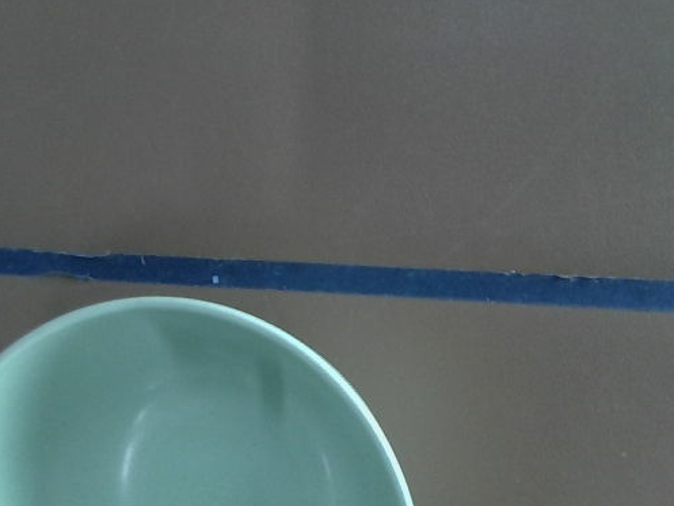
What distance separates the point at column 275, row 455 from the camera, in inches? Digits only. Answer: 8.2
From this vantage point, how far off is the point at column 16, row 98, in inches? Digits only. Answer: 9.2
I want to know how far the point at column 170, row 152 is from the camera. (Unit: inches) Digits only. Answer: 8.8
Compute the norm of the vector from the point at column 174, row 206 to the point at column 16, row 98. (Unit: inches) Digits only. Answer: 2.9
depth from camera for the point at column 87, row 296
(Unit: inches) Digits only. Answer: 9.0
Using depth, how far is the point at column 400, row 186 from the point at column 46, row 137, in inches? Digits only. Answer: 5.1
